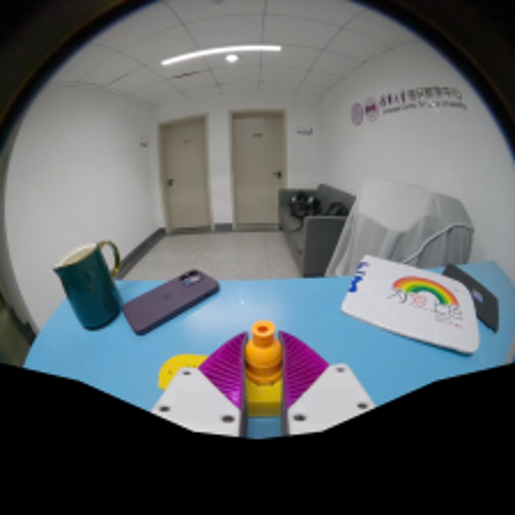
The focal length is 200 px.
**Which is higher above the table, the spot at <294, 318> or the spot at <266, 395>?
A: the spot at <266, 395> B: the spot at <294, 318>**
A

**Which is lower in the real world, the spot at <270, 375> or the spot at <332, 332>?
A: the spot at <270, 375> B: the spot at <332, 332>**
B

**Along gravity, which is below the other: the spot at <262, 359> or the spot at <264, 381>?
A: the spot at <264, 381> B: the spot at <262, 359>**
A

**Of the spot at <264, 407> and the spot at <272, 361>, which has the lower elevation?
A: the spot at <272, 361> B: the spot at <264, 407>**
B

